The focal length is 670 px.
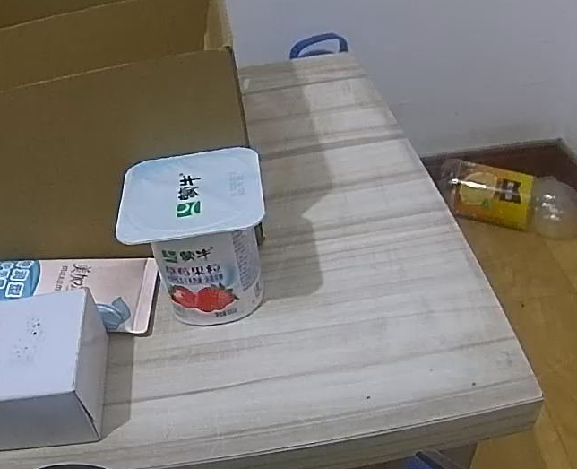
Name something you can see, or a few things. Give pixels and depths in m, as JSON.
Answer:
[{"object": "pinkish tube", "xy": [28, 283], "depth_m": 0.311}, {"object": "small pale wooden table", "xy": [377, 261], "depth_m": 0.338}, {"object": "plastic bottle", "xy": [521, 198], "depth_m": 1.015}, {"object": "upright strawberry yogurt cup", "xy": [202, 238], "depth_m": 0.278}, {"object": "white carton", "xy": [1, 373], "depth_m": 0.249}, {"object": "open cardboard box", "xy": [19, 135], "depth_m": 0.295}]

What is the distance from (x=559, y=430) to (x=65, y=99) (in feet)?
2.31

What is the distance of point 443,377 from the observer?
0.28 m

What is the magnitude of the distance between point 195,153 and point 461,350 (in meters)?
0.15

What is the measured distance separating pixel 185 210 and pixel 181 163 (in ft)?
0.12

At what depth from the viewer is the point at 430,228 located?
0.35 m

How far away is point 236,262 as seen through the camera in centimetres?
29.1

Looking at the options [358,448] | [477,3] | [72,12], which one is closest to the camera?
[358,448]

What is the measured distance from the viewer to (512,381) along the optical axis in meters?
0.27

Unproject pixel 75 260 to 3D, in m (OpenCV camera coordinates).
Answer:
(-0.109, 0.012, 0.332)

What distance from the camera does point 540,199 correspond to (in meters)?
1.04

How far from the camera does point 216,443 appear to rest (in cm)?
25.9

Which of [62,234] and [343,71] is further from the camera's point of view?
[343,71]

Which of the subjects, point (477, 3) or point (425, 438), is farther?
point (477, 3)

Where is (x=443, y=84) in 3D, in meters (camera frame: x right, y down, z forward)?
(0.281, -0.270, 1.167)

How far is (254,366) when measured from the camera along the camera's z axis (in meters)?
0.29

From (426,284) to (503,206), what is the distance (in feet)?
2.48

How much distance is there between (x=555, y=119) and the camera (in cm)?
122.5
